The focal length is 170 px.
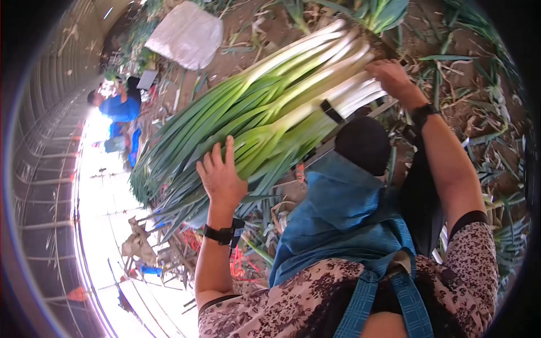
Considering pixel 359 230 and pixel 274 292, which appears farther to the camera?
pixel 359 230

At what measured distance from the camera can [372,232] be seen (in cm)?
28.1

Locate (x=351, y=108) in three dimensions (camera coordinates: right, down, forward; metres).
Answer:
(0.237, -0.199, 0.464)

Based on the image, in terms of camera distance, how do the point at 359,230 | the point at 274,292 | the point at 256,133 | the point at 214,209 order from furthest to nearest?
the point at 256,133, the point at 214,209, the point at 359,230, the point at 274,292

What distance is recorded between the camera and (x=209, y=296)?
0.824ft

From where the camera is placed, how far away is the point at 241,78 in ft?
1.338

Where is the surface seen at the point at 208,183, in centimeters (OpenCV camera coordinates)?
(-14.4, 2.3, 36.5)

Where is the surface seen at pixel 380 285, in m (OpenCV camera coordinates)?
(0.156, 0.164, 0.179)

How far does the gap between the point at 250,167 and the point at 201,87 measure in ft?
3.876

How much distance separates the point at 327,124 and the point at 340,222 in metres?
0.283

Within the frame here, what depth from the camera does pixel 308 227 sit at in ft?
1.114

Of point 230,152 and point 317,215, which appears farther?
point 230,152

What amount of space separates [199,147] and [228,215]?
19.7 cm

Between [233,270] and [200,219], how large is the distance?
0.940m

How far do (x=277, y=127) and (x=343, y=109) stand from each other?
0.217 metres

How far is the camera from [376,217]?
31.0cm

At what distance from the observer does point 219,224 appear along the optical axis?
0.332 m

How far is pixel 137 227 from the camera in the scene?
3.908 feet

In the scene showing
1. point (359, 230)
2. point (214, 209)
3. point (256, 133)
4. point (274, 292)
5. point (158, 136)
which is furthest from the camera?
point (158, 136)

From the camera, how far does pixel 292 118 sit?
37.2 centimetres

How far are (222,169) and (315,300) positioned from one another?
0.310 meters

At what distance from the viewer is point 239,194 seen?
14.70 inches

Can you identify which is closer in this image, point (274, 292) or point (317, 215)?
point (274, 292)
